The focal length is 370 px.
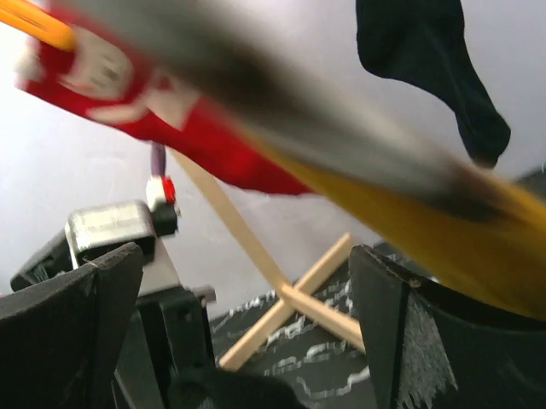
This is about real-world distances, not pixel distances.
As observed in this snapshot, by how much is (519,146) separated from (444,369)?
550 millimetres

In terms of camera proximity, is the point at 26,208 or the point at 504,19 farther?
the point at 26,208

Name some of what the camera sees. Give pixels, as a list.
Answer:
- orange clip [20,17]

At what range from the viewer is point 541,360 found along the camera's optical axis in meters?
0.050

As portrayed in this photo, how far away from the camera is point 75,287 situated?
0.094 metres

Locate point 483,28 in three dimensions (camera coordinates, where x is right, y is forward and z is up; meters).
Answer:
(0.255, 0.454, 0.214)

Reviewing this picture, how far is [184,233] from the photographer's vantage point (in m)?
0.601

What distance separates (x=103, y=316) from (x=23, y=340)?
37 millimetres

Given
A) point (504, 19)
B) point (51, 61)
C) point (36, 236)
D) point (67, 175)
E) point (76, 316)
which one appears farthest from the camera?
point (36, 236)

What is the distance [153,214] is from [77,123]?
1.309 feet

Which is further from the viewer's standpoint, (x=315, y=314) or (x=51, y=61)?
(x=315, y=314)

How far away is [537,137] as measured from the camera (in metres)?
0.512

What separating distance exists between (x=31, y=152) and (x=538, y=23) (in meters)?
0.708

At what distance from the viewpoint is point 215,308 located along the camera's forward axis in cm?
65.7

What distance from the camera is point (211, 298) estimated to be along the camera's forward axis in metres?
0.236

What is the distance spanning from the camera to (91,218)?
195mm

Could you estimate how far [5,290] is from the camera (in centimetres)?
67.8

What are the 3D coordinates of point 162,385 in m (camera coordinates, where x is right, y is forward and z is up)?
(-0.061, 0.200, -0.100)
